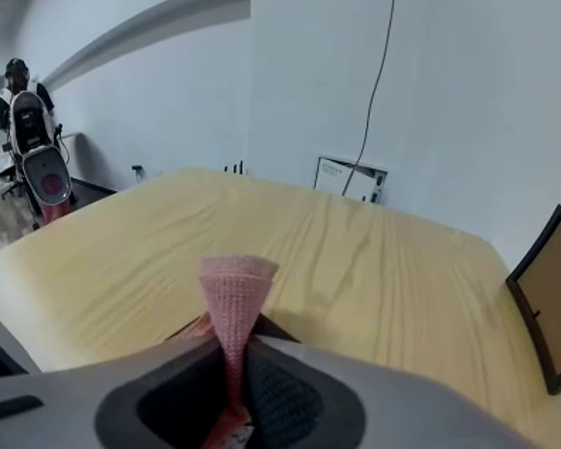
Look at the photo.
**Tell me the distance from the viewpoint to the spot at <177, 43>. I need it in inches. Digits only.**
37.0

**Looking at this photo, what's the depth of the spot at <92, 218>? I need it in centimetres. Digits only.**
22.4

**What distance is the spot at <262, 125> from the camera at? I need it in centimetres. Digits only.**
95.5

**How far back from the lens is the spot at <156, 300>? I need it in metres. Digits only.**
0.139

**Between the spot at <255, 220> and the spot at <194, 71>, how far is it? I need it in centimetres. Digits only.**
121.8

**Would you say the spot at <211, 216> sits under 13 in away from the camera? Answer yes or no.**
Yes

